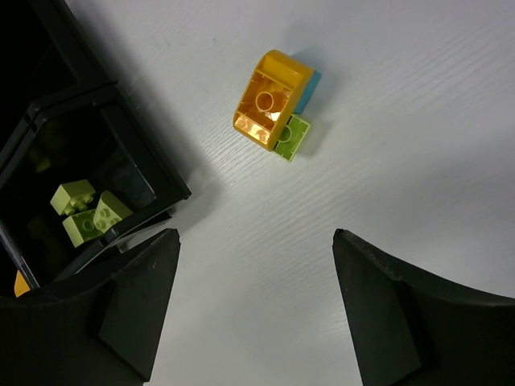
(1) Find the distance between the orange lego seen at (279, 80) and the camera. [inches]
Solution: Approximately 8.0 in
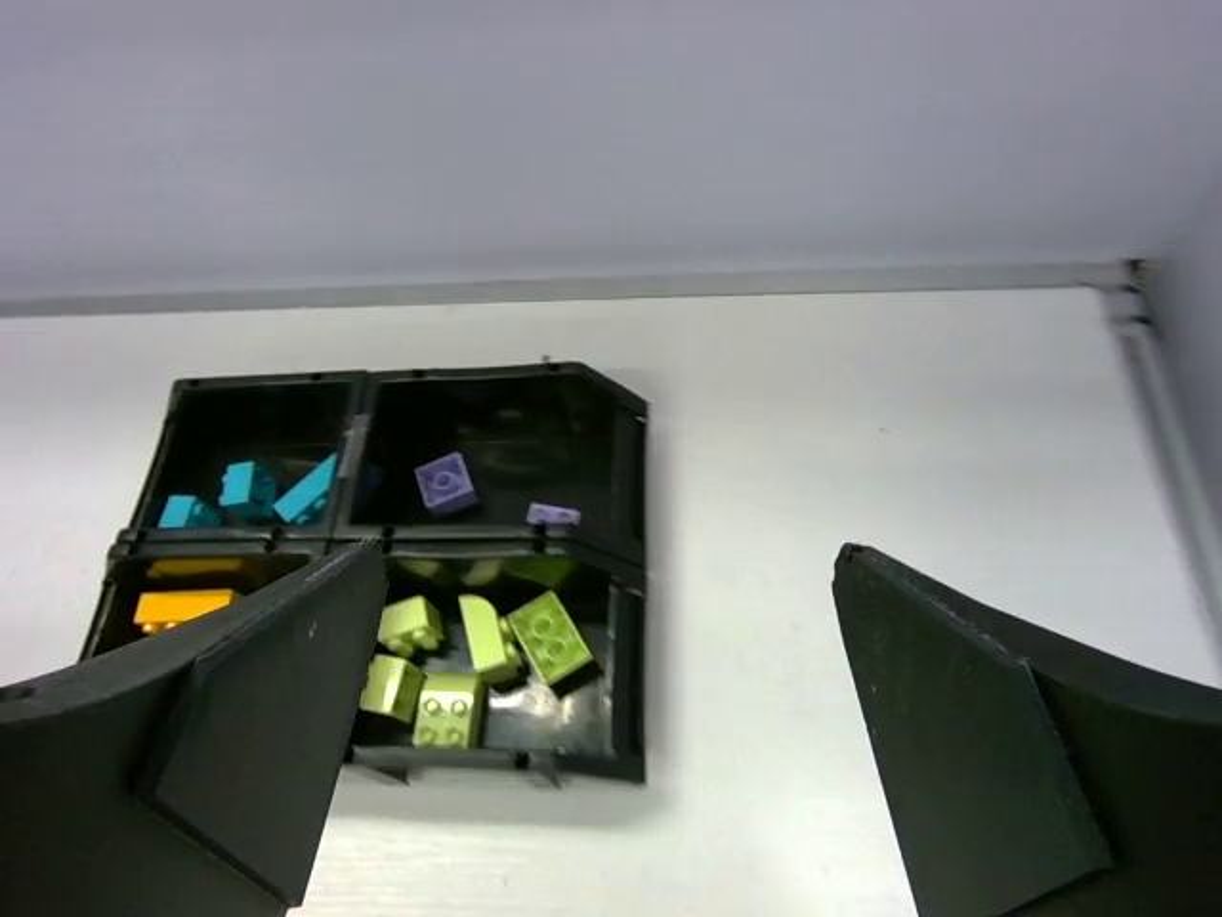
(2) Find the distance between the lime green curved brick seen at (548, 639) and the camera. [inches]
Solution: Approximately 17.5 in
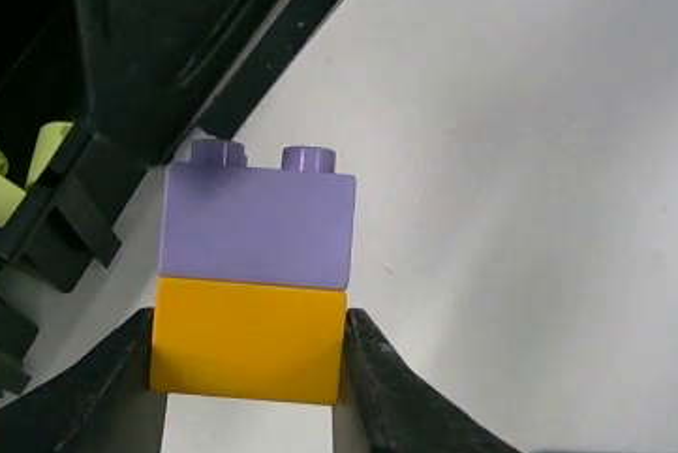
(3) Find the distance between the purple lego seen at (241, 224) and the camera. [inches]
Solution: Approximately 4.7 in
